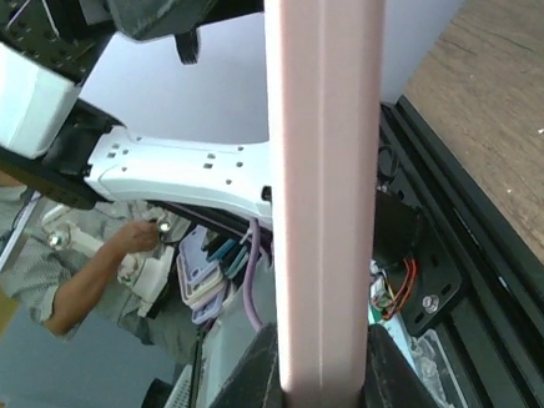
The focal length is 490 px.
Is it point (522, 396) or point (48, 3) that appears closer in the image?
point (48, 3)

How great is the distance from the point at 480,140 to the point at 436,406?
1.387ft

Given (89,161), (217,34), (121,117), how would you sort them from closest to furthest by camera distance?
(89,161) → (217,34) → (121,117)

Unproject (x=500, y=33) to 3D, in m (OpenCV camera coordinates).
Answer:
(0.239, -0.179, 0.480)

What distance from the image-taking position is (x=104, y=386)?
3.223m

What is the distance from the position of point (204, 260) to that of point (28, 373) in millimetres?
2803

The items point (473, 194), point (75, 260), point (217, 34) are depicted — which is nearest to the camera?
point (473, 194)

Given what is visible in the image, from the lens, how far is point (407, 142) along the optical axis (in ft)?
1.848

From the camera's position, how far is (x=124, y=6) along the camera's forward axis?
142mm

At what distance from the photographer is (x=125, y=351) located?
3317mm

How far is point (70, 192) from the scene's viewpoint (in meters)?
0.480

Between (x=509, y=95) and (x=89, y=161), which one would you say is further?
(x=89, y=161)

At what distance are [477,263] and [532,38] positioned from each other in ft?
0.739

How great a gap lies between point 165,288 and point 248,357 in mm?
1353

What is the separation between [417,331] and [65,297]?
0.961 m

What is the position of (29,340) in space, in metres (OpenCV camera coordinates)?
(-1.522, 0.853, 3.246)

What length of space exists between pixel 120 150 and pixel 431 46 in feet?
1.495

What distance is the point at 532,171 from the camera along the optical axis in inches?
14.37

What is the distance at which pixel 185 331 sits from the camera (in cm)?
135.7

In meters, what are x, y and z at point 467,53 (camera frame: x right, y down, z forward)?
(0.221, -0.171, 0.524)

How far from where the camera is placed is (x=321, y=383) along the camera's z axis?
6.9 cm

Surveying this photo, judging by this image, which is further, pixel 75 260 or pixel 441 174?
pixel 75 260

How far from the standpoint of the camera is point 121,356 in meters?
3.305
